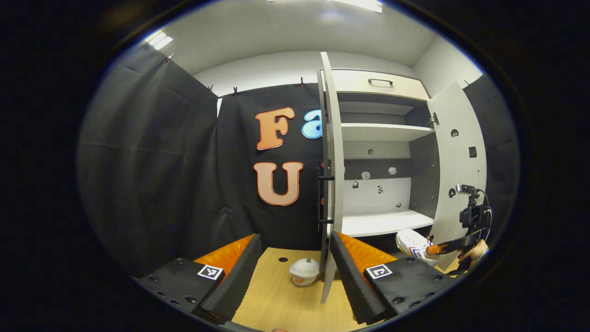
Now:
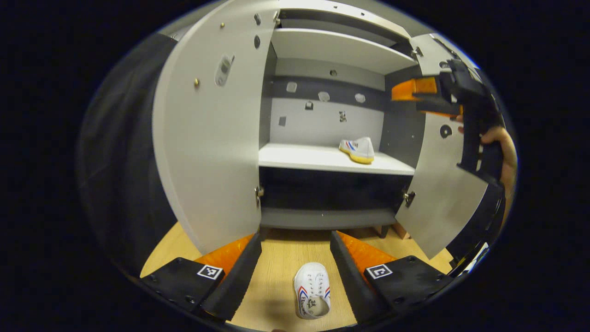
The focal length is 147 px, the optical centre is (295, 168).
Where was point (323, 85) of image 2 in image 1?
[365, 165]
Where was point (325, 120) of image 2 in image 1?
[368, 194]
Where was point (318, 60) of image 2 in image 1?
[358, 142]
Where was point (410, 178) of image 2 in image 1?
[430, 227]
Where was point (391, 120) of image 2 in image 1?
[416, 183]
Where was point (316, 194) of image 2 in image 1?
hidden
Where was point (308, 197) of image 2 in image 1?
hidden
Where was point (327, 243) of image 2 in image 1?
hidden
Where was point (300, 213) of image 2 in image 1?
hidden
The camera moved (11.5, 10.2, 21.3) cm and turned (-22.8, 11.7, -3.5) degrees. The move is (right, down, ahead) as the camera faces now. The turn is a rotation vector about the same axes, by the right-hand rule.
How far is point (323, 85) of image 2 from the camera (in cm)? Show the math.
Same point in image 1: (365, 165)
Lens distortion: too large to triangulate
Estimated depth ≈ 52.9 cm
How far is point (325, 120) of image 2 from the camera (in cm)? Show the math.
Same point in image 1: (368, 194)
Lens distortion: too large to triangulate
Estimated depth ≈ 59.5 cm
